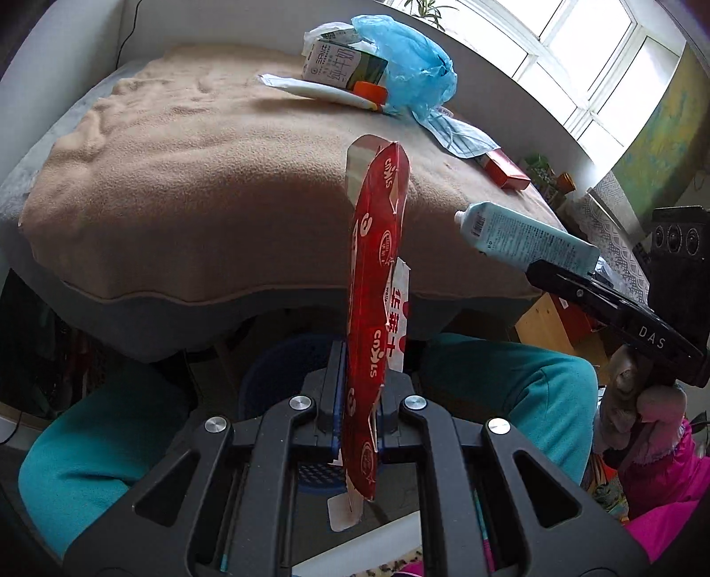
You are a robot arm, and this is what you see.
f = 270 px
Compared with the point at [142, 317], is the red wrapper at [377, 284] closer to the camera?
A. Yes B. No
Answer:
A. Yes
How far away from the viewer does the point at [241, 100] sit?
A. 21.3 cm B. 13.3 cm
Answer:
A. 21.3 cm
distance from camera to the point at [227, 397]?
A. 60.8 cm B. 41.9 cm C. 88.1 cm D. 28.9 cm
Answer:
A. 60.8 cm
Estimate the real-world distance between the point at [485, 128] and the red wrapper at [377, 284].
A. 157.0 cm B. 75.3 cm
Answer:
B. 75.3 cm
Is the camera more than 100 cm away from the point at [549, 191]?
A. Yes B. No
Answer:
B. No
